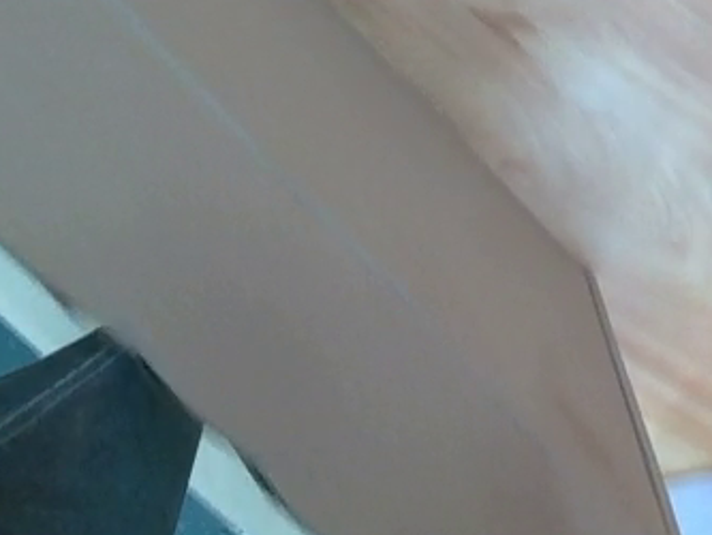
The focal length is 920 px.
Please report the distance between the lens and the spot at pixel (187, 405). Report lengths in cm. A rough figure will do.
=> About 12 cm.
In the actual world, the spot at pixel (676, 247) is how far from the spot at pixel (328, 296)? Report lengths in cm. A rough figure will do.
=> Approximately 22 cm.
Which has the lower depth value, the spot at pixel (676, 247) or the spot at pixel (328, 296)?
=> It looks like the spot at pixel (328, 296) is nearer.
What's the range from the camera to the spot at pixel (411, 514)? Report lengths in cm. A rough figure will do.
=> I'd say 14 cm.
